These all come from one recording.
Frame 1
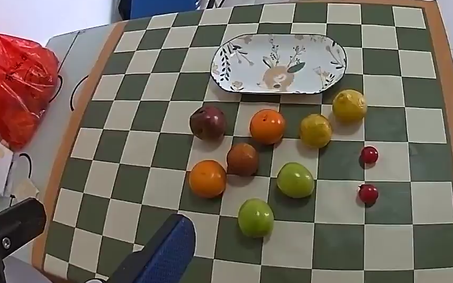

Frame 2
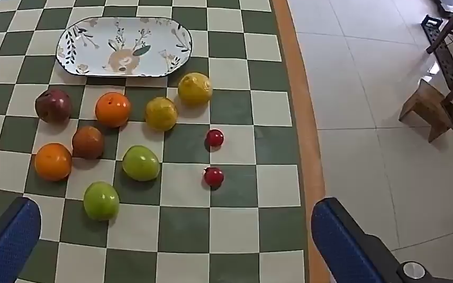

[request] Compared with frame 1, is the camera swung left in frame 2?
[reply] no
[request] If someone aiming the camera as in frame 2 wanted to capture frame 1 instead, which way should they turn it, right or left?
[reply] left
